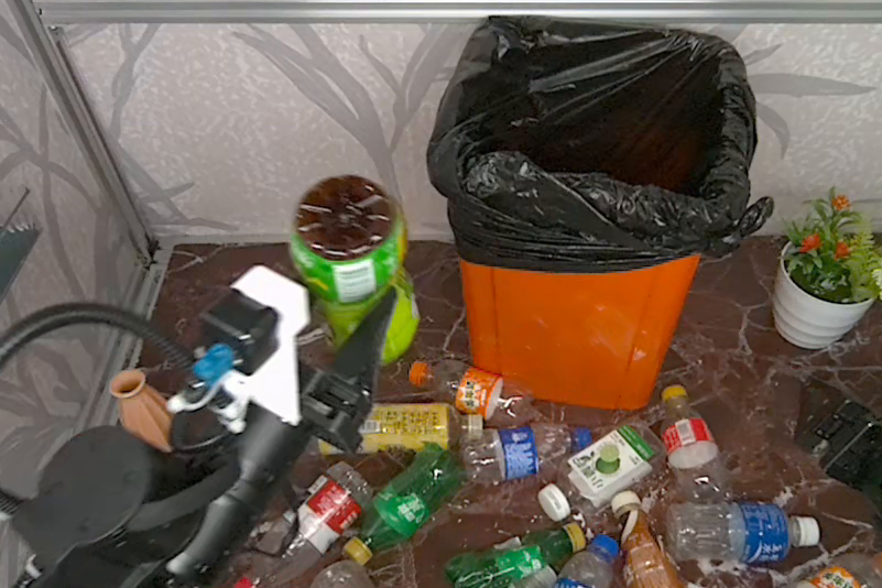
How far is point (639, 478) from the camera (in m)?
0.96
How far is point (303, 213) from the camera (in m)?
0.45
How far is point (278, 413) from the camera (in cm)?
45.5
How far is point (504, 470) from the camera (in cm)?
95.7
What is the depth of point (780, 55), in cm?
104.0
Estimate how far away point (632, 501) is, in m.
0.94
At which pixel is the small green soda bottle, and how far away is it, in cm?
(466, 578), 83.7 cm
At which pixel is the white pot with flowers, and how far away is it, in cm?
(833, 267), 100.5 cm
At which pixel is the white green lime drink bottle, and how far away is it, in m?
(621, 456), 0.956 m
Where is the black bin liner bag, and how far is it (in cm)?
(554, 143), 102.7 cm
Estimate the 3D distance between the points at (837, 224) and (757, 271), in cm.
18.8
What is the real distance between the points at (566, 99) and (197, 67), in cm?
47.6
